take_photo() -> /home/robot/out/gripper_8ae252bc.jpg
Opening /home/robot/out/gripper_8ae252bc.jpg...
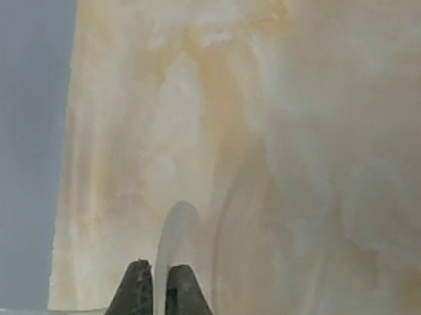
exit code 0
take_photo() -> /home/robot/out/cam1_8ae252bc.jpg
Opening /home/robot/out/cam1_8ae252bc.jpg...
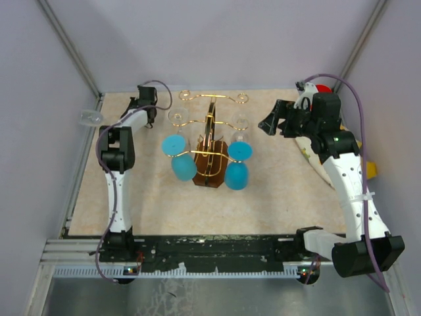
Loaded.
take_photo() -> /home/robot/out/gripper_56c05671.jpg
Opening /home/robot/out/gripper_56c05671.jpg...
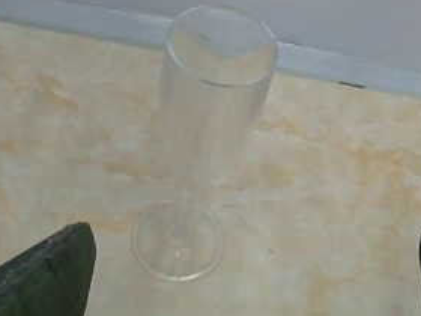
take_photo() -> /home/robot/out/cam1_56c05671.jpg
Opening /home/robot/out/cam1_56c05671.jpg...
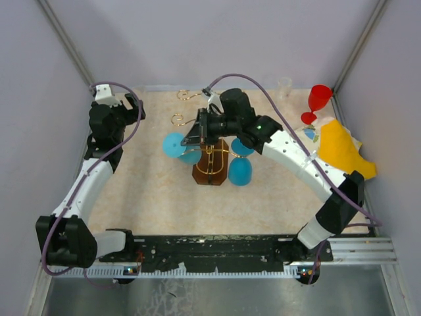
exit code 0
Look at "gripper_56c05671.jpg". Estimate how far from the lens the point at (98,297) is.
About 415 millimetres.

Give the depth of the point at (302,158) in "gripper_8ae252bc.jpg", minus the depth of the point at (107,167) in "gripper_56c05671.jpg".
-314 millimetres.

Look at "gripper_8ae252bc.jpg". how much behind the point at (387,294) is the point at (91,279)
About 108 millimetres.

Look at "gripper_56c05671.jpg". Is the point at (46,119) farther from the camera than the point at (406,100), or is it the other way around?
The point at (406,100).

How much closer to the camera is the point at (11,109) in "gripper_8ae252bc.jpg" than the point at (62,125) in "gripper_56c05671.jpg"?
171 millimetres.

